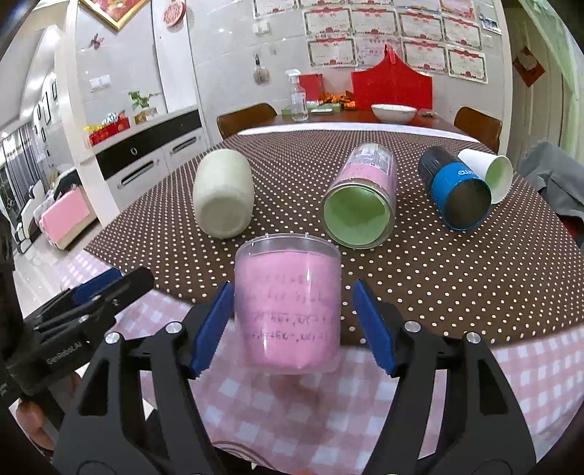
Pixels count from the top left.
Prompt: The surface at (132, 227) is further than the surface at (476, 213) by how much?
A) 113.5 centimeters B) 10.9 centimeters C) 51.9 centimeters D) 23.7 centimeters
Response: B) 10.9 centimeters

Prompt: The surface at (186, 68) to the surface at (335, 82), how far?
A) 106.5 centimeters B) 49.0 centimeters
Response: A) 106.5 centimeters

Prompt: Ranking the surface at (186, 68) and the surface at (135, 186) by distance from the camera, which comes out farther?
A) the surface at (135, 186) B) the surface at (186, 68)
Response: B) the surface at (186, 68)

